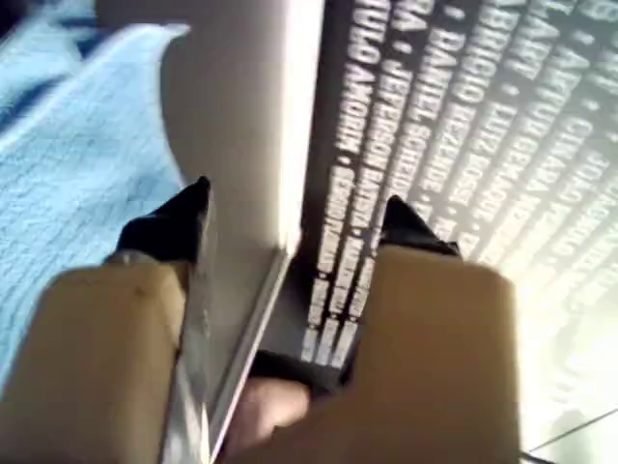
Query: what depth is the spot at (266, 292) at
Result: 0.802 metres
